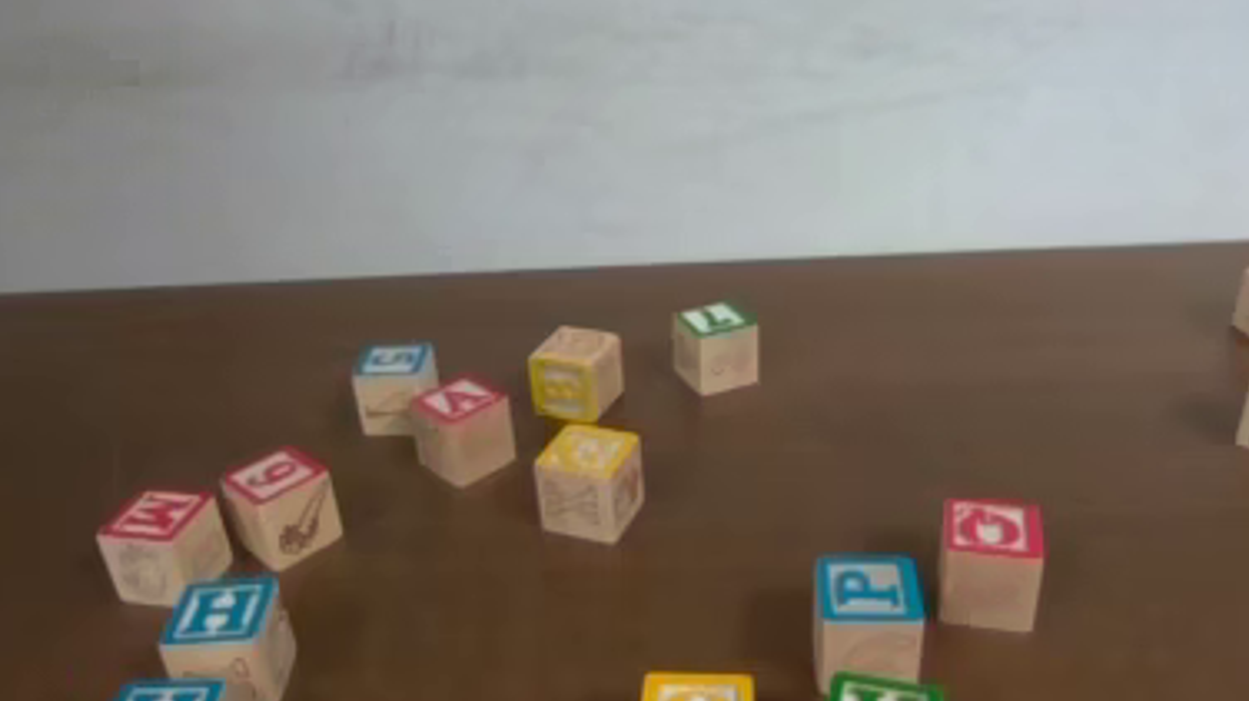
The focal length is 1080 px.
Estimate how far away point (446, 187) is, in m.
0.605
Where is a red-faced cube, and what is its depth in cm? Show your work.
Position in the image: (167, 543)
Opposite edges: (111, 572), (218, 519)
Apparent size = sqrt((218 - 111)**2 + (572 - 519)**2) = 119 px
Real size ~ 4.1 cm
Distance from the camera = focal length * real size / apparent size = 1080 * 4.1 / 119 = 37.2 cm
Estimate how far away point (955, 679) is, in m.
0.334
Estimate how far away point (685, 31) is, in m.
0.561
